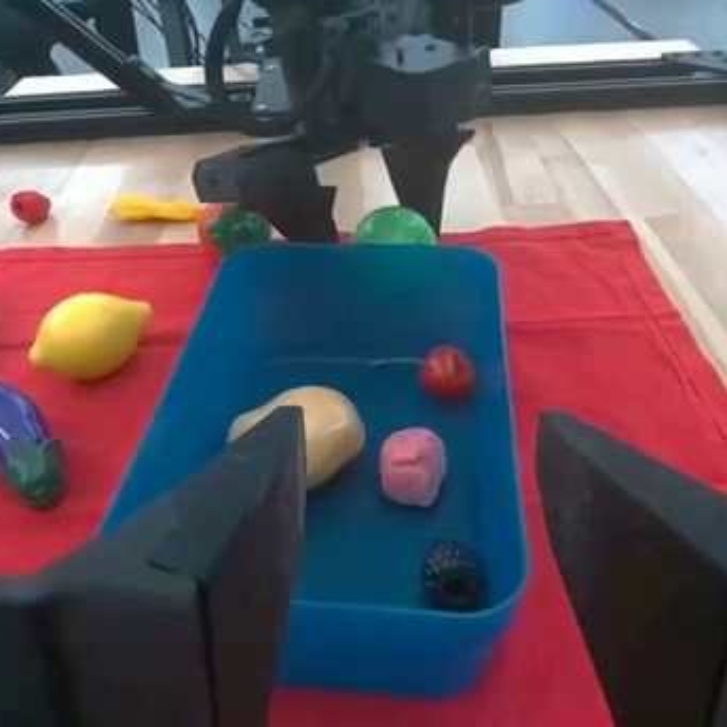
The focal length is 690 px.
**Question:** If the tan potato tows the purple eggplant behind it, which way is the pair heading in the image, right or left?
[A] right
[B] left
**Answer:** [A]

**Question:** To line the tan potato up horizontally with the dark berry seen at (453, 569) in the image, which way should it slide, left or right?
[A] left
[B] right
**Answer:** [B]

**Question:** To avoid crossing, the arm entering from the image's left edge should take which object, the purple eggplant or the dark berry?
[A] the purple eggplant
[B] the dark berry
**Answer:** [A]

